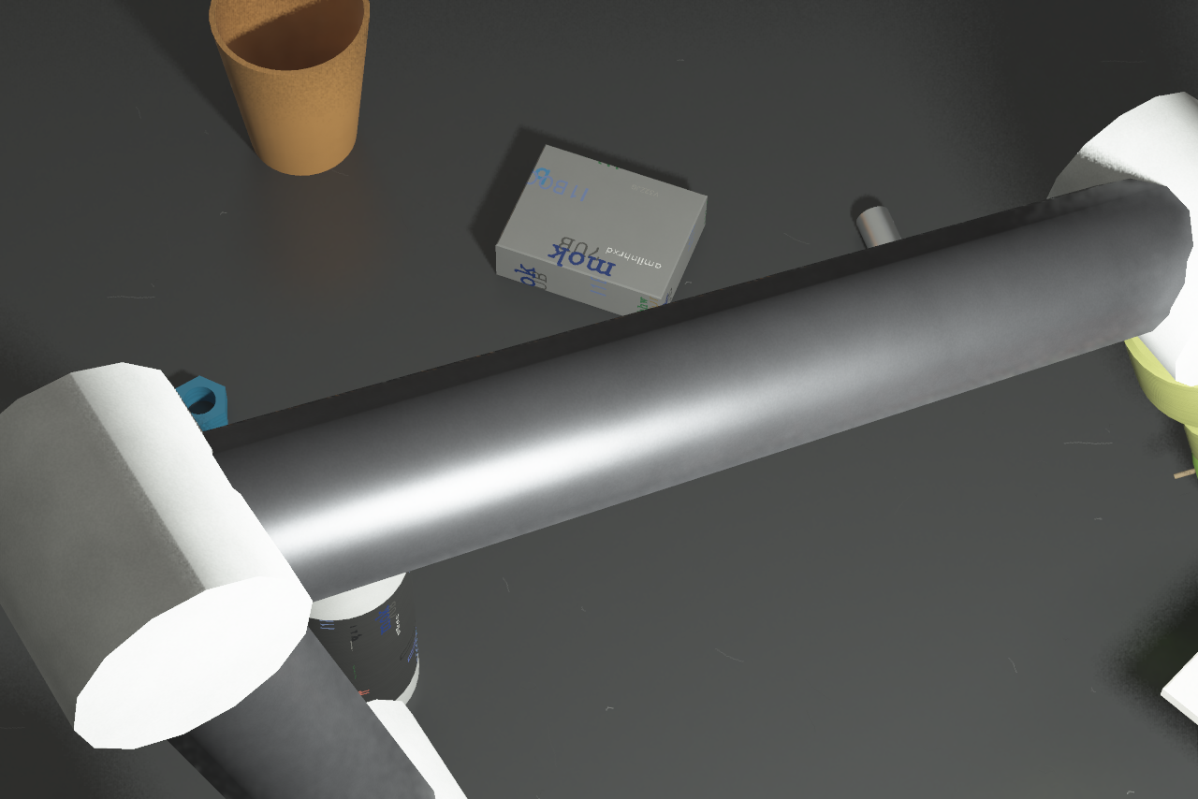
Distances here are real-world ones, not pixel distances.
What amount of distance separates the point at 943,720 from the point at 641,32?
0.442m

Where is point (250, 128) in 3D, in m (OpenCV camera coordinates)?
(-0.184, -0.143, 1.504)

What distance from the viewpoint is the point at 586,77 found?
1564 millimetres

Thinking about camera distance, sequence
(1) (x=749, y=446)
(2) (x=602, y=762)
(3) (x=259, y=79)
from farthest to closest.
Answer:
(3) (x=259, y=79) > (2) (x=602, y=762) > (1) (x=749, y=446)

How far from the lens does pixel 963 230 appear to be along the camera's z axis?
1.019 metres

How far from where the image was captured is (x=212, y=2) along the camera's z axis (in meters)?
1.456

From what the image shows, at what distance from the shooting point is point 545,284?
4.871ft

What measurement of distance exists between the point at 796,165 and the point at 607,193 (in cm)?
11.4

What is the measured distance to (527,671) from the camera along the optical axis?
4.509 ft

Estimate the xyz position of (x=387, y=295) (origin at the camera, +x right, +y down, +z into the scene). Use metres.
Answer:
(-0.111, -0.054, 1.487)

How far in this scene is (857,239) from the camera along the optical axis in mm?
1511

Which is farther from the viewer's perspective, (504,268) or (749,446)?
(504,268)

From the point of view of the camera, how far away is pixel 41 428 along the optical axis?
0.815 m

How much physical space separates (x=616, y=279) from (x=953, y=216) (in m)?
0.193

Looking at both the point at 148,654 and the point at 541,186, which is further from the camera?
the point at 541,186

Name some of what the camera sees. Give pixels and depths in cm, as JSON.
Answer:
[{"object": "box", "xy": [600, 233], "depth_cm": 147.5}]

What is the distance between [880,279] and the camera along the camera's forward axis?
0.981 m

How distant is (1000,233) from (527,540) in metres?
0.451
